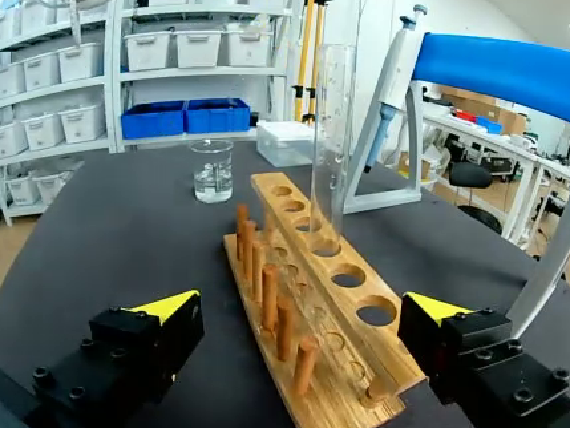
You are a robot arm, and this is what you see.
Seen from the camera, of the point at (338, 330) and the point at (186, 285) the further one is the point at (186, 285).
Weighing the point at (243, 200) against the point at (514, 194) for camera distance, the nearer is the point at (243, 200).
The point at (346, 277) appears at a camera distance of 0.28 metres.
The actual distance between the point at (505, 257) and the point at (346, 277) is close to 0.24 metres.
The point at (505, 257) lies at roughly 0.30 metres from the camera.
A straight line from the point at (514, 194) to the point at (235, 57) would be 3.35 metres long.
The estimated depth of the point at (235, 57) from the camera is 1.52 metres.
